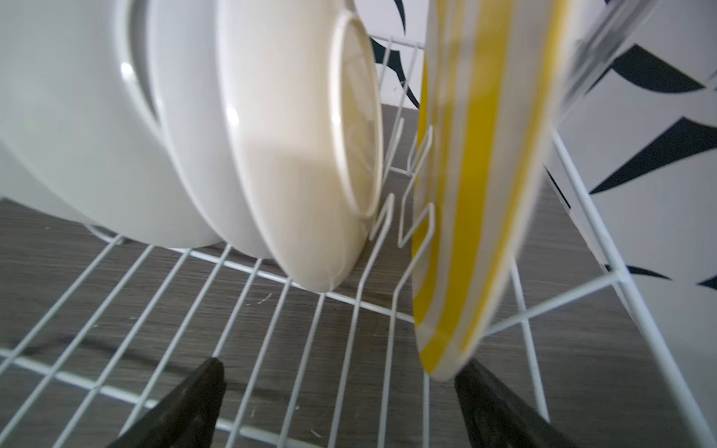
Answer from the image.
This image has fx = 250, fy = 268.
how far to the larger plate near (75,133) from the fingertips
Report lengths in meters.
Estimated at 0.152 meters.
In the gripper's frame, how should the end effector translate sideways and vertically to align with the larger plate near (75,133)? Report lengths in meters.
Go 0.122 meters left and 0.073 meters up.
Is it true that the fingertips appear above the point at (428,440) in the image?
Yes.
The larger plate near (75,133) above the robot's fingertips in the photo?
Yes.
